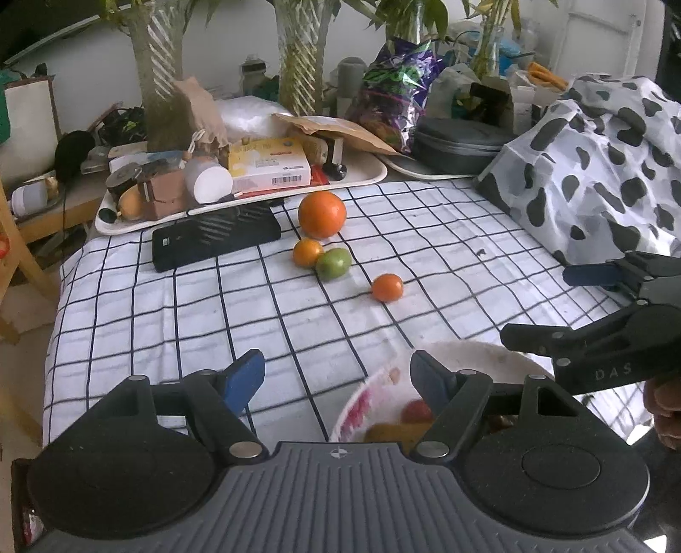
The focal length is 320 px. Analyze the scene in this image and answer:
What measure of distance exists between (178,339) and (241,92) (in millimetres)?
768

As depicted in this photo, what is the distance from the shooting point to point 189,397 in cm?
8.1

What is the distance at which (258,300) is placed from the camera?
0.281m

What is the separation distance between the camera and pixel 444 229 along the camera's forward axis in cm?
38.6

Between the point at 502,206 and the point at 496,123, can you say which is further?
the point at 496,123

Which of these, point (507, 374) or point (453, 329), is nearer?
point (507, 374)

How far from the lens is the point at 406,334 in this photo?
0.267 metres

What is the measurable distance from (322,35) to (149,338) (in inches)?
19.38

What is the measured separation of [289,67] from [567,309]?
535 millimetres

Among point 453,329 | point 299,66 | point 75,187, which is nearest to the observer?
point 453,329

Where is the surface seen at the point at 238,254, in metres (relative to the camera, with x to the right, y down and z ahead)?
(-0.106, -0.031, 0.326)

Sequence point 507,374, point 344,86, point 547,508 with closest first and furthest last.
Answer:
point 547,508 < point 507,374 < point 344,86

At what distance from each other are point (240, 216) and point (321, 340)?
0.612ft

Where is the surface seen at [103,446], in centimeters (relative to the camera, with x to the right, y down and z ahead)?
(-5.2, 3.6, 4.8)

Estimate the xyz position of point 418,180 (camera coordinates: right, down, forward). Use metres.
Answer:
(0.126, -0.162, 0.469)

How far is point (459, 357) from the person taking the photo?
0.224 metres

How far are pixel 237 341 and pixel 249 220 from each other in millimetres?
158

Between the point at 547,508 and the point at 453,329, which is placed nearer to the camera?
the point at 547,508

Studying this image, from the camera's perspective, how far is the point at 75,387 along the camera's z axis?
0.630 feet

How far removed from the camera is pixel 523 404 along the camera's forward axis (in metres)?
0.071

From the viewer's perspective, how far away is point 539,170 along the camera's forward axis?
38.9cm

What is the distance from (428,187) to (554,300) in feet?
0.817

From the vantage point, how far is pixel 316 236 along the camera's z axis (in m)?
0.335
